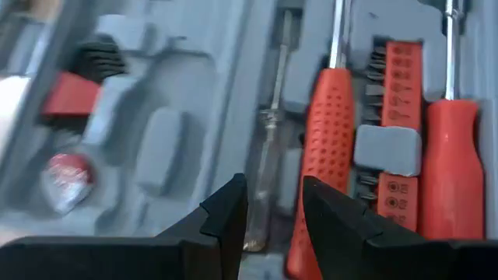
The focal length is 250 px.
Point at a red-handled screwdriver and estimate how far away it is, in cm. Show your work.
Position in the image: (326, 148)
Edges: (306, 137), (351, 143)
Size in the image = √((351 - 306)² + (143 - 137)²) = 45 px
Physical size ≈ 2.3 cm
Depth = focal length × physical size / size in the image = 250 × 2.3 / 45 = 12.8 cm
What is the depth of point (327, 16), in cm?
14.5
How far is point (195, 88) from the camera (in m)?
0.154
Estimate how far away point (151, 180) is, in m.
0.139
